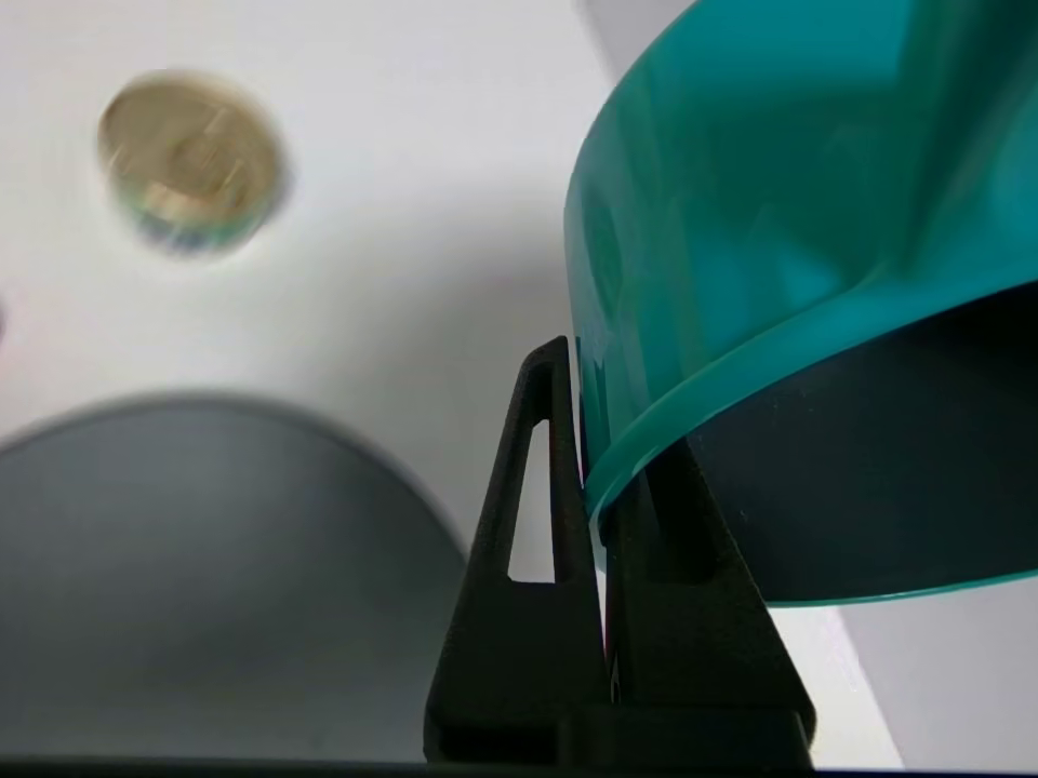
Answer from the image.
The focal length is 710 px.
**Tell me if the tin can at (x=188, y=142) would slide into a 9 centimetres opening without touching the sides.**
Yes.

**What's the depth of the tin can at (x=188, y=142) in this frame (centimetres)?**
28.9

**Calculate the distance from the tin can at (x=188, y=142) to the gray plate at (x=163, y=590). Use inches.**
7.1

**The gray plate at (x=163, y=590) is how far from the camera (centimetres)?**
25.8

